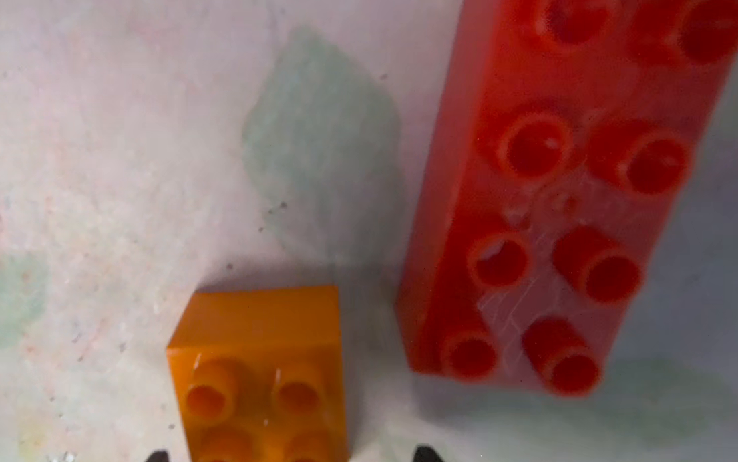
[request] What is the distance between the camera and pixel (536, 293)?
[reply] 3 inches
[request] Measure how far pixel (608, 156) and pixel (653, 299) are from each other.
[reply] 2 inches
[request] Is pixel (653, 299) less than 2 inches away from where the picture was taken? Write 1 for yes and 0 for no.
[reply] 0
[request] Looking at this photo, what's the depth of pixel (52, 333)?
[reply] 4 inches
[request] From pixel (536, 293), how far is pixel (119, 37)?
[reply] 3 inches
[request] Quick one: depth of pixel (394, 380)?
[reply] 4 inches
